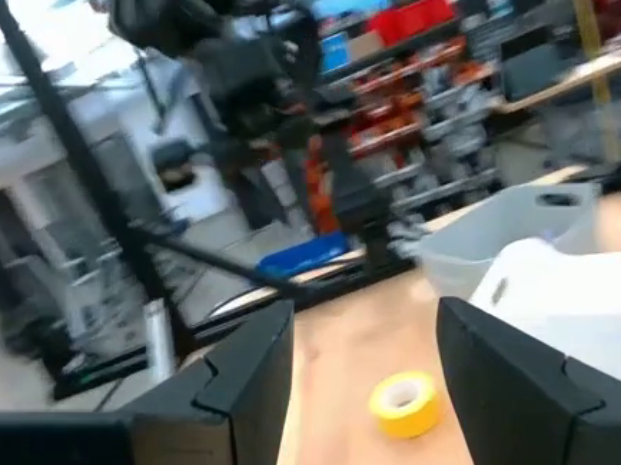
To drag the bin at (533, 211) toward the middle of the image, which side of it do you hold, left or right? left
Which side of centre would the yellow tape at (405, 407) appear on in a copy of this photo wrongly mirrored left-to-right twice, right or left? right
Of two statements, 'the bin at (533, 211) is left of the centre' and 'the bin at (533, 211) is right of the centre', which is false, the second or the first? the first
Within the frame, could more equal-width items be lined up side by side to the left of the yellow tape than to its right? yes
